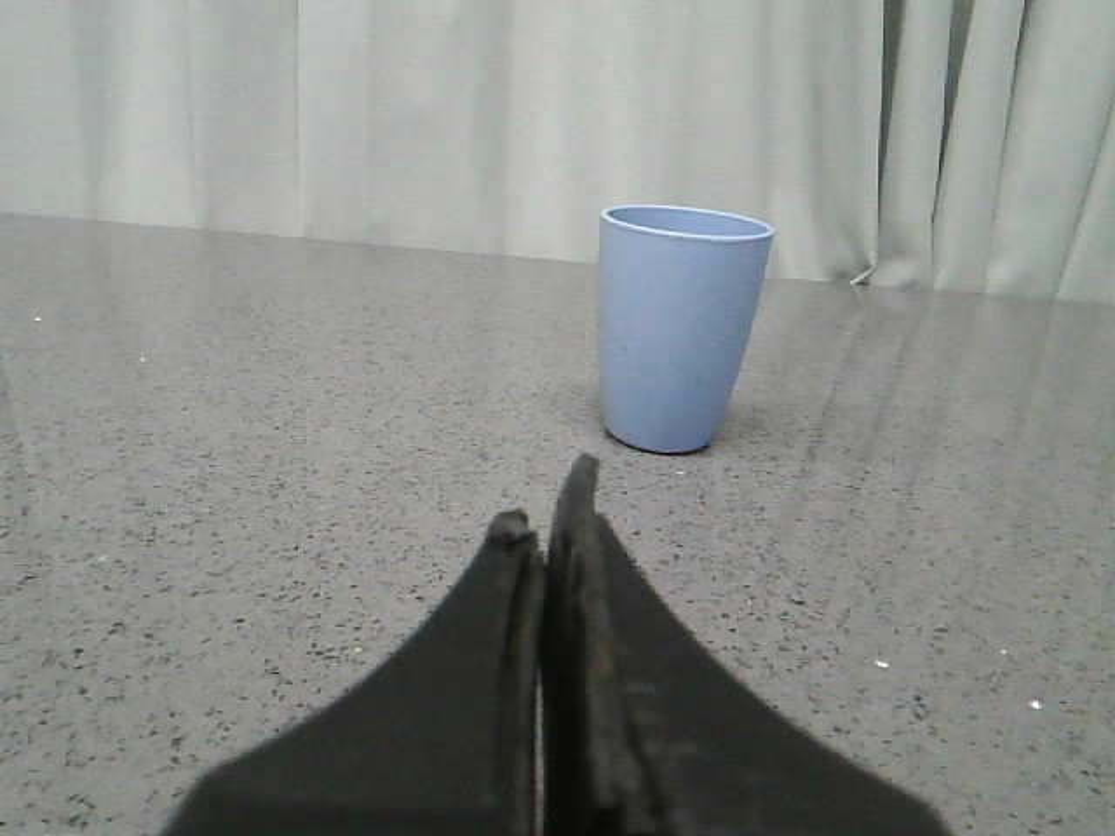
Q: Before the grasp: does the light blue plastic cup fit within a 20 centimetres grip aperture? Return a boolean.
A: True
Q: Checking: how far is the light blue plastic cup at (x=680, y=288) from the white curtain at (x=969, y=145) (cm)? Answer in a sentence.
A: The 3D distance between the light blue plastic cup at (x=680, y=288) and the white curtain at (x=969, y=145) comes to 53.3 centimetres.
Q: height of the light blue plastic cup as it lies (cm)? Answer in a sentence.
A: As it sits, the light blue plastic cup is 10.6 centimetres tall.
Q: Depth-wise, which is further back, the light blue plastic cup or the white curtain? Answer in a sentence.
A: From the camera's viewpoint, the farther of the light blue plastic cup and the white curtain is the white curtain.
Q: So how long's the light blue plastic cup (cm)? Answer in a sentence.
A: The longest side of the light blue plastic cup is approximately 12.1 centimetres.
